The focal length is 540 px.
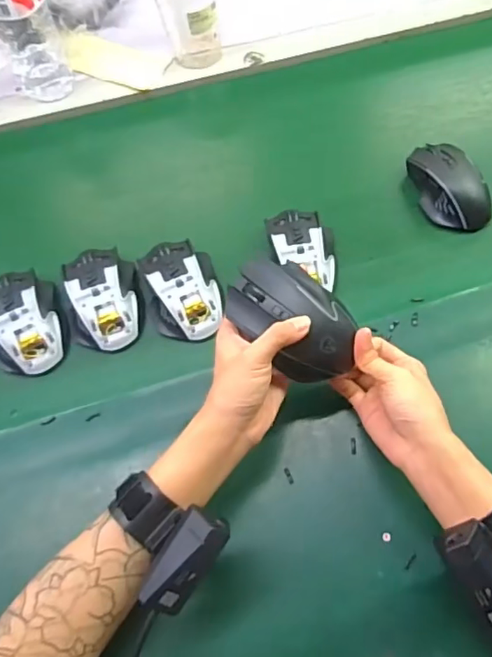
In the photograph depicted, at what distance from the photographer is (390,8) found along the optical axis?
2.419 ft

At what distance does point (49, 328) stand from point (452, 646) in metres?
0.444

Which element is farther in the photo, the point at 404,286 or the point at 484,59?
the point at 484,59

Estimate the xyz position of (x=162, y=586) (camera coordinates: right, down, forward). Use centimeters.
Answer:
(-5.3, 17.1, 37.2)

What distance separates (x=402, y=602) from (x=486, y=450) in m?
0.147

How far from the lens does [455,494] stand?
393mm

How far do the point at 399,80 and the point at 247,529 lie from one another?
1.852ft

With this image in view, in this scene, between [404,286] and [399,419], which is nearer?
[399,419]

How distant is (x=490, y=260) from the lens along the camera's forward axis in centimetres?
54.9

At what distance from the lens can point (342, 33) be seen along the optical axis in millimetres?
728

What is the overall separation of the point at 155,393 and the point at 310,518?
18.7 centimetres

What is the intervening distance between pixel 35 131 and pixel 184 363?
39.3 cm

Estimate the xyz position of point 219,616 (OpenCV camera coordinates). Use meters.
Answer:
(-0.018, 0.231, 0.445)

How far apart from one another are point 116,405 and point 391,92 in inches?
19.76

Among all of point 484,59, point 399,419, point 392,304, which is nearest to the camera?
point 399,419

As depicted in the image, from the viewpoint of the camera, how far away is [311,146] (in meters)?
0.655

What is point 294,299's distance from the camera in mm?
424

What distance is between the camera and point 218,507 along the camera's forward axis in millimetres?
471

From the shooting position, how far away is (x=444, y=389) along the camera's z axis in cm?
49.1

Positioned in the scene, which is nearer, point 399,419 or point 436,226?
point 399,419

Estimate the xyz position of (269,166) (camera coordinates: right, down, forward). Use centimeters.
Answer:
(3.2, -19.5, 64.9)

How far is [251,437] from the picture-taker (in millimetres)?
419

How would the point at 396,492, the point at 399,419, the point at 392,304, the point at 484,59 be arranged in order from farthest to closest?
the point at 484,59, the point at 392,304, the point at 396,492, the point at 399,419
